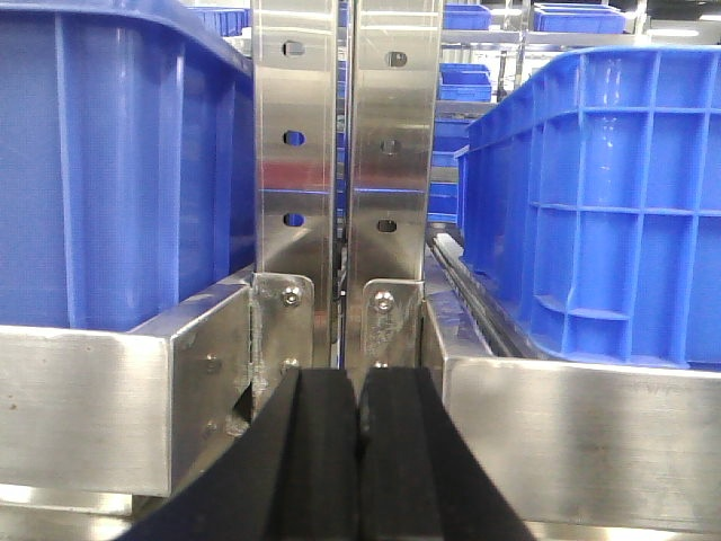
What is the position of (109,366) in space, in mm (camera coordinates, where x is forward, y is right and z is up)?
(245, -101, -53)

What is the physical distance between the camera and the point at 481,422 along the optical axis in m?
0.245

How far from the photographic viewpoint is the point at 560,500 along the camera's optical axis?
24.4 centimetres

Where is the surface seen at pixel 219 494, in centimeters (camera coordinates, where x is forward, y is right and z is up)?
(7.3, -1.6, -3.3)

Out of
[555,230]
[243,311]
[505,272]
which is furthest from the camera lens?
[505,272]

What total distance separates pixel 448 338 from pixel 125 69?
0.200 metres

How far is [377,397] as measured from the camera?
9.7 cm

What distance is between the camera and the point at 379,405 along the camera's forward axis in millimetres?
95

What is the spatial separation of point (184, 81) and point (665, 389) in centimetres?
27.3

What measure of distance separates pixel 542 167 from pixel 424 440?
0.287 m

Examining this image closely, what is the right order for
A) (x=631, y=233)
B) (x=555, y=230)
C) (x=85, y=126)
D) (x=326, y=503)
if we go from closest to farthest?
1. (x=326, y=503)
2. (x=85, y=126)
3. (x=631, y=233)
4. (x=555, y=230)

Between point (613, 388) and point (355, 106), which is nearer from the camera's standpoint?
point (613, 388)

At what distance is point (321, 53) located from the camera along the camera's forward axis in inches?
12.84

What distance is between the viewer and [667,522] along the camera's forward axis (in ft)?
0.789

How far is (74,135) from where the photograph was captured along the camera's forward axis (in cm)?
26.5

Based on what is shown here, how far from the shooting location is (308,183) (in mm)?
346

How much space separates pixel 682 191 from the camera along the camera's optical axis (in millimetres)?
290

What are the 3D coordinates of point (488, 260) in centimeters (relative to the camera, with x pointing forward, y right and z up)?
(53.6, 14.0, -1.6)

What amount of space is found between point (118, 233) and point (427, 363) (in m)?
0.181

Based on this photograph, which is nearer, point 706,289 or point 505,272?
point 706,289

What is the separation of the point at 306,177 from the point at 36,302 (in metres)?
0.161

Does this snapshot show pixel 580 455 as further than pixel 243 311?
No

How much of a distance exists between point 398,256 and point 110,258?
0.560ft
